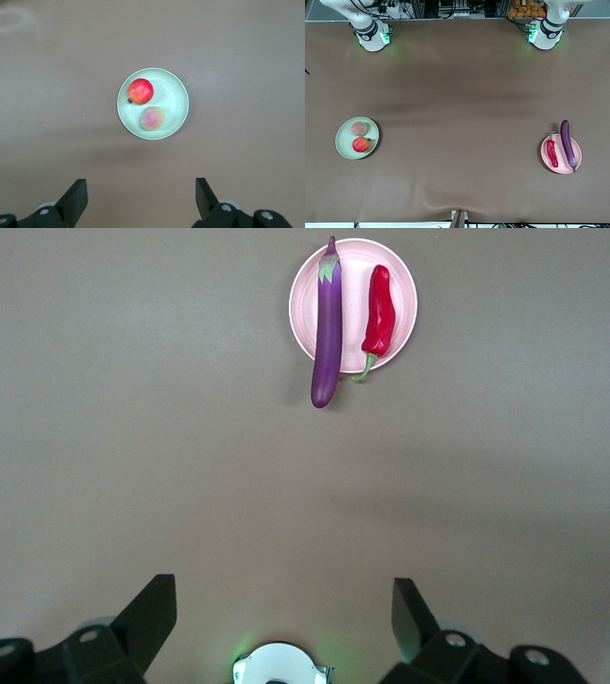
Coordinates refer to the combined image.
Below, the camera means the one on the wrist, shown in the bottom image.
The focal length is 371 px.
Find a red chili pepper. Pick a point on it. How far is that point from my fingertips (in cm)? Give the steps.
Where the fingertips would meet: pixel (284, 598), depth ~ 16.4 cm
Red chili pepper: pixel (379, 320), depth ~ 55.2 cm
Ahead = object depth - fingertip depth = 55.2 - 16.4 = 38.8 cm
Right of the fingertips ~ 11.8 cm
Down from the fingertips ~ -27.2 cm
Total distance = sqrt(ahead**2 + right**2 + down**2) = sqrt(38.8**2 + 11.8**2 + (-27.2)**2) = 48.8 cm
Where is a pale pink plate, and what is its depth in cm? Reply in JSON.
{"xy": [353, 298], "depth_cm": 58.5}
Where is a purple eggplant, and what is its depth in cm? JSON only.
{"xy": [327, 332], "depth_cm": 54.5}
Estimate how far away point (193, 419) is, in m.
0.639
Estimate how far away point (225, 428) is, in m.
0.640
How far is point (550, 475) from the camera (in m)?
0.633
